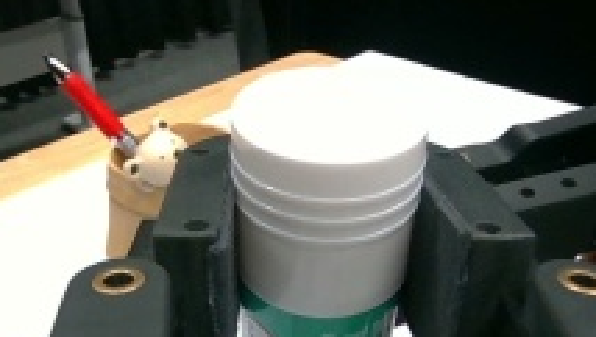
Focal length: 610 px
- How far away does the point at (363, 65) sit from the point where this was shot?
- ~68.0 cm
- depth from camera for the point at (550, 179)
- ~14.3 cm
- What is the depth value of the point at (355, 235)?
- ~8.2 cm
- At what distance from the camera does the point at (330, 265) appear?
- ~8.7 cm
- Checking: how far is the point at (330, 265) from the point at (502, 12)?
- ~106.5 cm
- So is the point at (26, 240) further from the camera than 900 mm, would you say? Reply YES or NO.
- NO
